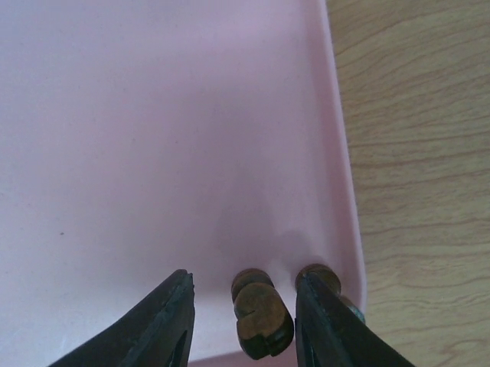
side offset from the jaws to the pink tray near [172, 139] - Left by 29 millimetres
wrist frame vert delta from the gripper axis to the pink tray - Up by 38 millimetres
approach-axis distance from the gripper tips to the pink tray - 38 millimetres
